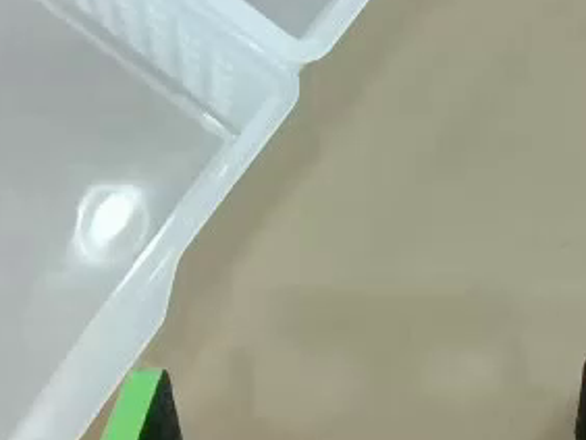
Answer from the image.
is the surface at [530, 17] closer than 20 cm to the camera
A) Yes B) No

B

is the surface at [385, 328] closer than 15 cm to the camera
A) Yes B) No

B

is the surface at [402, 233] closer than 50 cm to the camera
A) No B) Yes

B

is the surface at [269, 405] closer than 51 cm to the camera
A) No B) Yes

B

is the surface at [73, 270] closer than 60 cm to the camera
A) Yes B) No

A

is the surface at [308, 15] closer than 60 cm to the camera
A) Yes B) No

A

